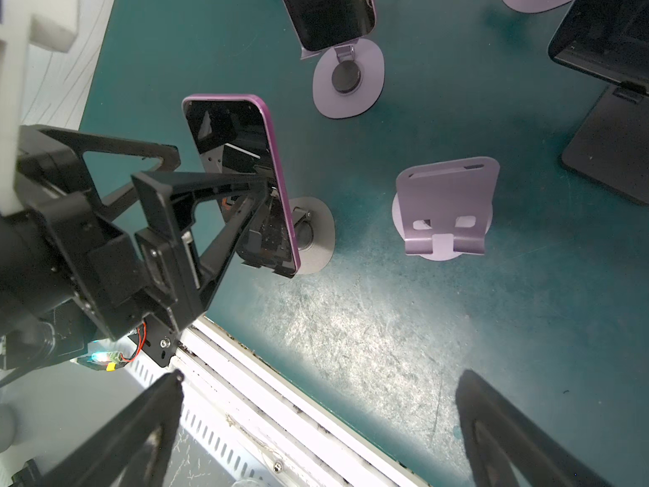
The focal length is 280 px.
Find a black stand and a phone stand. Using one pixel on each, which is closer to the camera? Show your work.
Black stand: pixel (636, 145), depth ≈ 21.1 cm
Phone stand: pixel (315, 231), depth ≈ 31.7 cm
Comparison: 21.1 < 31.7
Closer: black stand
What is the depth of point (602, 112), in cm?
22.0
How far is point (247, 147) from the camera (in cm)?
19.4
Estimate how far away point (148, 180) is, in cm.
10.6
